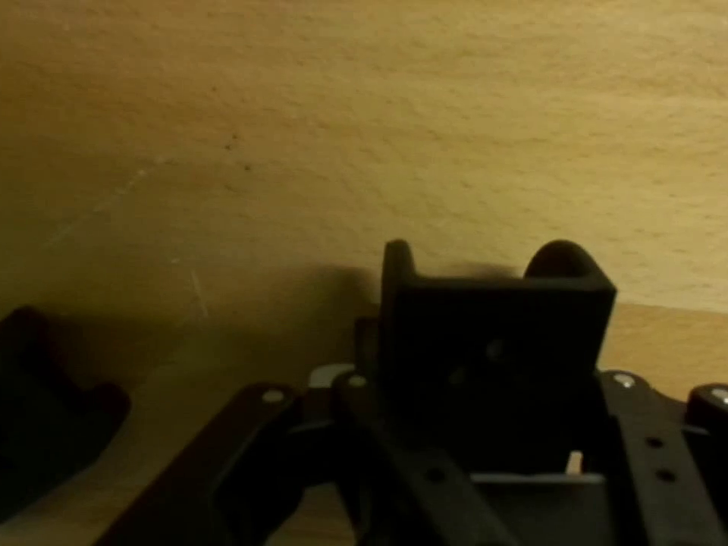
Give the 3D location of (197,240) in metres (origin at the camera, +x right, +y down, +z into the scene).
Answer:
(-0.051, -0.010, 0.171)

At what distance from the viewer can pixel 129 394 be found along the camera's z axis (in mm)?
195

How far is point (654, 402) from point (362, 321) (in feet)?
0.25

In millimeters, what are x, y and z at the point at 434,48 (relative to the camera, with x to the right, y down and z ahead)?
(18, -58, 144)

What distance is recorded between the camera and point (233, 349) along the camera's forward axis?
0.18 meters

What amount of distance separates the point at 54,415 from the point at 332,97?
0.386 feet

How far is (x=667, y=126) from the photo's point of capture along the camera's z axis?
14.8 cm

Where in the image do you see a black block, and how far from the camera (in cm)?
[494, 325], 11.8 cm

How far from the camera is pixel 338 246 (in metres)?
0.17

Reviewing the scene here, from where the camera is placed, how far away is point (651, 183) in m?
0.15

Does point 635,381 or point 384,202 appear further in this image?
point 384,202

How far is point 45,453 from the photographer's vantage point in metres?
0.16

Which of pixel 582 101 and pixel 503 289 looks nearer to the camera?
pixel 503 289

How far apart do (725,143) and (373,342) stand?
4.22 inches

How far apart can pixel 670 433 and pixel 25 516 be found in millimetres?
237

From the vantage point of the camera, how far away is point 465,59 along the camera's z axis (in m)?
0.14

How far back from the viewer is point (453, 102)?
150 millimetres

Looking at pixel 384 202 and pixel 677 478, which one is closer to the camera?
pixel 677 478
